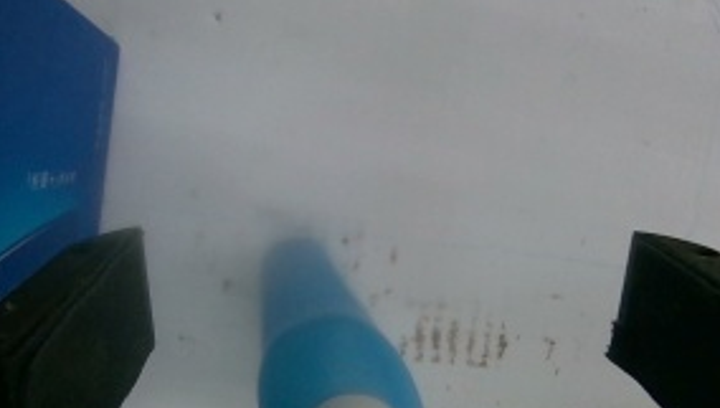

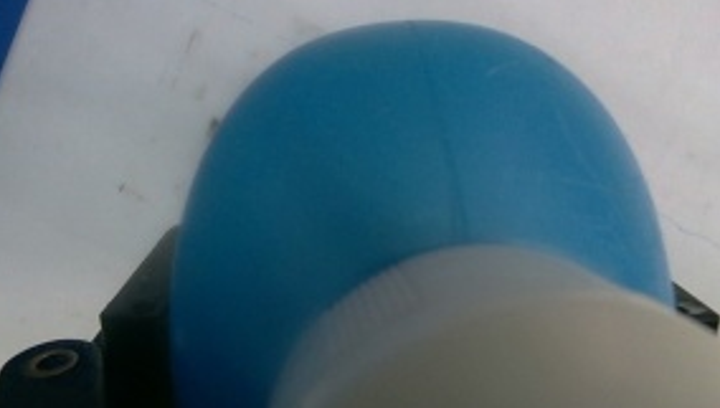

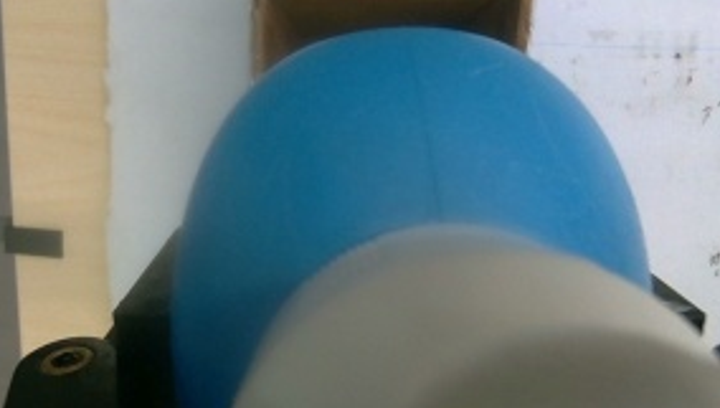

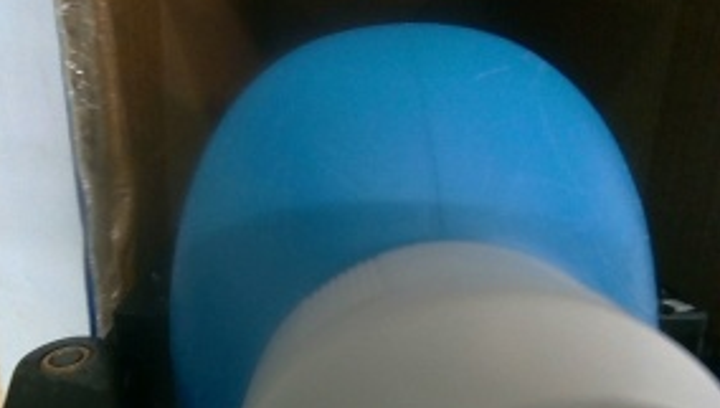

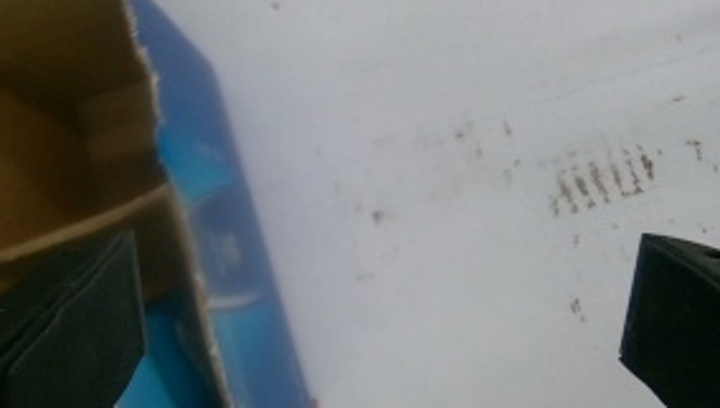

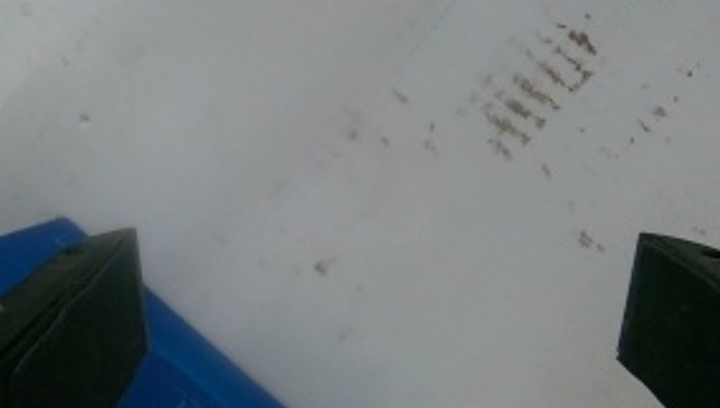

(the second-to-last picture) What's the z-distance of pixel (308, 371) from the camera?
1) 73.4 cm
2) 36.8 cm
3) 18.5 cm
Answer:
2) 36.8 cm
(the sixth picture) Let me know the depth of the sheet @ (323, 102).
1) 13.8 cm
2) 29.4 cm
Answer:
2) 29.4 cm
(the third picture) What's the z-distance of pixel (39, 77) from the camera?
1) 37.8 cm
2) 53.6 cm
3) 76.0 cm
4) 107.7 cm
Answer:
1) 37.8 cm
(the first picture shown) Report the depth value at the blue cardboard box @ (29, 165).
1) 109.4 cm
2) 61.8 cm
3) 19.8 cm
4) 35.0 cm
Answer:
3) 19.8 cm
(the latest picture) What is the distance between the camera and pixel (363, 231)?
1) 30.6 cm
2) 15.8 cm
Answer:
1) 30.6 cm
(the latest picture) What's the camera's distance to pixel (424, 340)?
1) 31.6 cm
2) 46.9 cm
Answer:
1) 31.6 cm
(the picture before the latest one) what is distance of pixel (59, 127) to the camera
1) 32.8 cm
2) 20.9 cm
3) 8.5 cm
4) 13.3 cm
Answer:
1) 32.8 cm
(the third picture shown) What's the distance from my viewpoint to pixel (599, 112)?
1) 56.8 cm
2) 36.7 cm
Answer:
2) 36.7 cm
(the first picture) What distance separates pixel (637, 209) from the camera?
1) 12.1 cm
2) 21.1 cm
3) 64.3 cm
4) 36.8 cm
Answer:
4) 36.8 cm
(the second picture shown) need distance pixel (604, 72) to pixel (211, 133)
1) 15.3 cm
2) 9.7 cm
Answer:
1) 15.3 cm
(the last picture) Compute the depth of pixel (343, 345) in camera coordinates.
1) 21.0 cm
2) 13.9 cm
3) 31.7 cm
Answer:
3) 31.7 cm
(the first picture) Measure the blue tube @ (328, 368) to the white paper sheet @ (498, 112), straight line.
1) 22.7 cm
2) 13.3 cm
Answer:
1) 22.7 cm
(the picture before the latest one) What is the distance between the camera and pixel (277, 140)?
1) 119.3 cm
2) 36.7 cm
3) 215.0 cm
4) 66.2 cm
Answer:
2) 36.7 cm
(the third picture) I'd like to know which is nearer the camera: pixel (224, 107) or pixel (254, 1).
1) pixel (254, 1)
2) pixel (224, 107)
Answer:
1) pixel (254, 1)
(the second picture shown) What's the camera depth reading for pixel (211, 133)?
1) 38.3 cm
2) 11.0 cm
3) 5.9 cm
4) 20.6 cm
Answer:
4) 20.6 cm
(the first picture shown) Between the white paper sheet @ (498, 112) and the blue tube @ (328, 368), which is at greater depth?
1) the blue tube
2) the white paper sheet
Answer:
2) the white paper sheet
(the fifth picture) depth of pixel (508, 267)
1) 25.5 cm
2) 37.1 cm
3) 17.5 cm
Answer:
2) 37.1 cm
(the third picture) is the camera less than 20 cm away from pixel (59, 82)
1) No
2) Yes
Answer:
1) No
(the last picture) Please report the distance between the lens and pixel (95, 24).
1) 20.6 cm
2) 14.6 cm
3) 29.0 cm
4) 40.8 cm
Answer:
3) 29.0 cm
